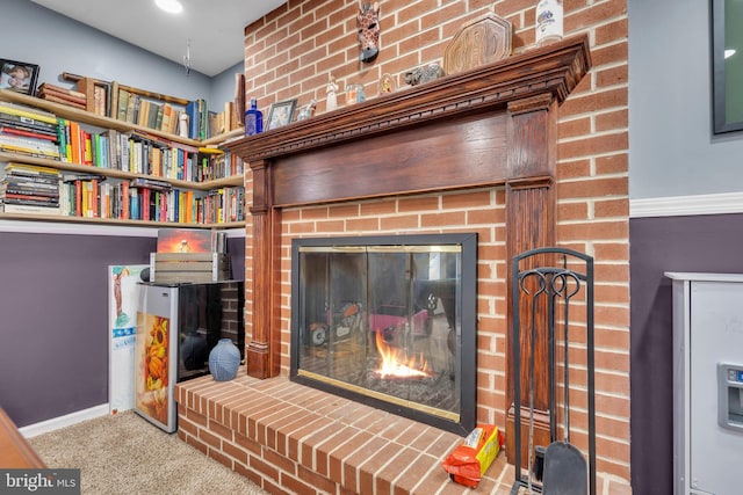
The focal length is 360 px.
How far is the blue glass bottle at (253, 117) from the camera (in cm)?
210.0
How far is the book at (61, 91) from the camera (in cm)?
216.0
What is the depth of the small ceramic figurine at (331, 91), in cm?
179.9
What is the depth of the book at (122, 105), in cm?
246.8
